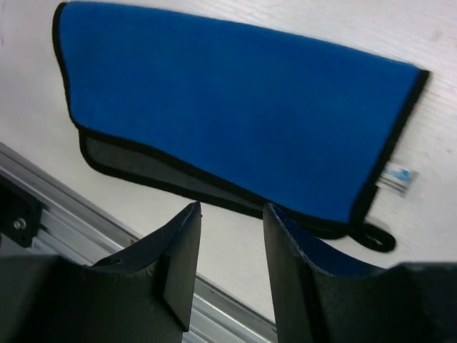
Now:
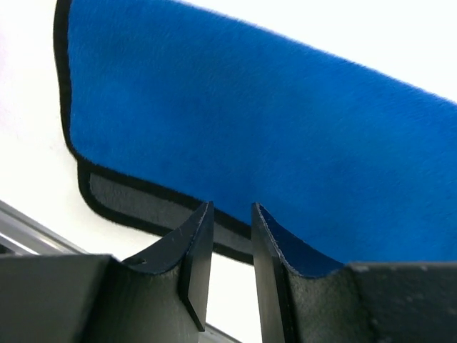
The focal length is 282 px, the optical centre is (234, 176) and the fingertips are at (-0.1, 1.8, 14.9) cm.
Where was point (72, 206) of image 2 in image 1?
[76, 161]
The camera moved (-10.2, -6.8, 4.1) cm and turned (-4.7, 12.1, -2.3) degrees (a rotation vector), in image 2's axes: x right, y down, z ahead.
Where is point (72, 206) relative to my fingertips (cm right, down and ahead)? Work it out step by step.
Match in image 1: (76, 161)
Lens distortion: small
Corrected for the turn = (76, 161) rotated by (4.7, -12.1, 2.3) degrees = (-15, 124)
Shift in x = -15 - 72 = -87 px
Pixels from centre = -15 - 234 = -249 px
Depth = (focal length × move right - pixels from centre × move ahead) / shift = (282 × (-10.2) - (-249) × 4.1) / (-87) = (-2876.4 - (-1020.9)) / (-87) = -1855.5 / (-87) = 21.3 cm
Right of the camera = (x - centre x) × depth / focal length = (72 - 234) × 21.3 / 282 = -12.2 cm
Down from the camera = (y - centre y) × depth / focal length = (206 - 176) × 21.3 / 282 = 2.3 cm
From the fingertips = (right, down, depth) - fingertips = (-12.2, 2.3, 21.3) - (-0.1, 1.8, 14.9) = (-12.1, 0.5, 6.4) cm
Between the fingers? no
